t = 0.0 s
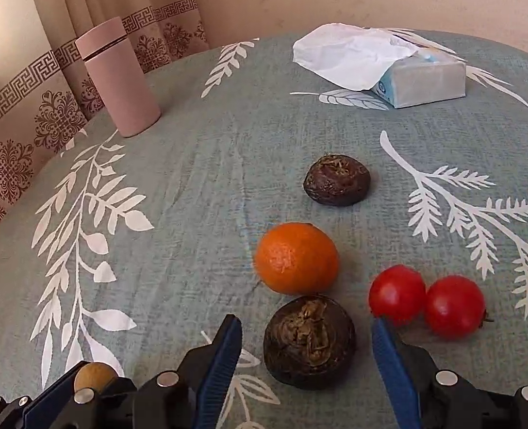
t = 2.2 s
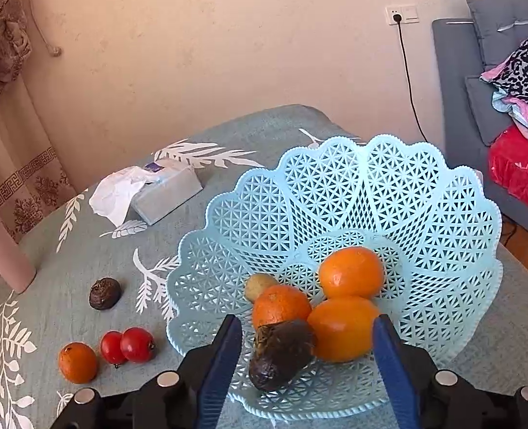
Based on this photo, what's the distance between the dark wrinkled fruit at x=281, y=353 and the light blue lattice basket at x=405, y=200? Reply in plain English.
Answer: 15.1 centimetres
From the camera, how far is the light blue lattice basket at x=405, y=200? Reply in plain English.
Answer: 21.1 centimetres, roughly.
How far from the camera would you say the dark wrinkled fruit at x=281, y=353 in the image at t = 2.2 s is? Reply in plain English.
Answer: Depth: 12.7 centimetres.
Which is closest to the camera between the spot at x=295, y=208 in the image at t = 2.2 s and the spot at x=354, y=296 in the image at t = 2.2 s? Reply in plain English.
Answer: The spot at x=354, y=296 in the image at t = 2.2 s is closer to the camera.
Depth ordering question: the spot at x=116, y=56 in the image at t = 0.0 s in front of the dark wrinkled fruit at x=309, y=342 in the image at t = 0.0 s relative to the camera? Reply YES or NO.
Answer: NO
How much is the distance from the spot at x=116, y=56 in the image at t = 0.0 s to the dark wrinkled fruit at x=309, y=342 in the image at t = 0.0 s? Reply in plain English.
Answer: They're about 37.0 centimetres apart.
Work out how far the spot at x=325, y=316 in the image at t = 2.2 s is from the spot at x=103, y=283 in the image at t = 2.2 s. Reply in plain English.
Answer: About 24.9 centimetres, straight-line.
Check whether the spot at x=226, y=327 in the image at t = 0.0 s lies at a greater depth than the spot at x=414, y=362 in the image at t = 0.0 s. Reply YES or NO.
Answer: YES
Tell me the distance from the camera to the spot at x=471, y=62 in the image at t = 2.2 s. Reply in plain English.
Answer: It's roughly 101.3 centimetres from the lens.
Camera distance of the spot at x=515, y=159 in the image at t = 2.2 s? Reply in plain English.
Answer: It's roughly 89.2 centimetres from the lens.
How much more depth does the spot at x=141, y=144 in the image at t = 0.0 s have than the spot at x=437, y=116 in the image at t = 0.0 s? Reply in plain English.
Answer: About 9.9 centimetres.
